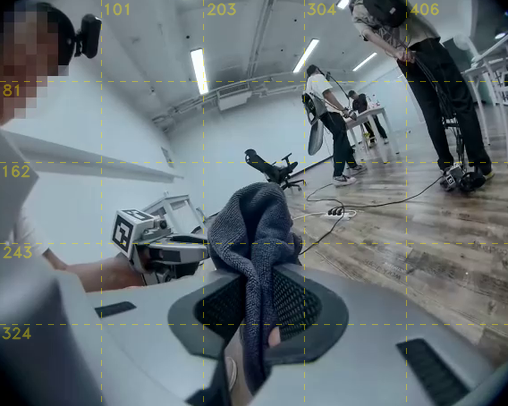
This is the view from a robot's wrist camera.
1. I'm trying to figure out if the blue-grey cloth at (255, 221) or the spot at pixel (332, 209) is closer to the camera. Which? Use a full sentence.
In the comparison between the blue-grey cloth at (255, 221) and the spot at pixel (332, 209), the closer to the camera is the blue-grey cloth at (255, 221).
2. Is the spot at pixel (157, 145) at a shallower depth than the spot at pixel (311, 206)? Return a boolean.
False
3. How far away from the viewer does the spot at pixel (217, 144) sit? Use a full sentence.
The photo places the spot at pixel (217, 144) at a depth of 3.55 metres.
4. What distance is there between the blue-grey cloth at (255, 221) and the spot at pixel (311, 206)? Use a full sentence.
A straight line from the blue-grey cloth at (255, 221) to the spot at pixel (311, 206) would be 1.44 metres long.
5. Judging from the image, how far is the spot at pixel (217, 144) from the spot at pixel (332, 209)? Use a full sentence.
Measured point to point, the spot at pixel (217, 144) and the spot at pixel (332, 209) are 3.49 metres apart.
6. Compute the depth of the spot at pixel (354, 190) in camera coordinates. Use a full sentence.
The spot at pixel (354, 190) lies at roughly 1.21 metres from the camera.
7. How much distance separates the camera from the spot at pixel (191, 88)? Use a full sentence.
The spot at pixel (191, 88) is at a depth of 2.35 metres.
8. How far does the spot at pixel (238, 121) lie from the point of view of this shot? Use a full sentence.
The camera sees the spot at pixel (238, 121) at a depth of 3.52 metres.
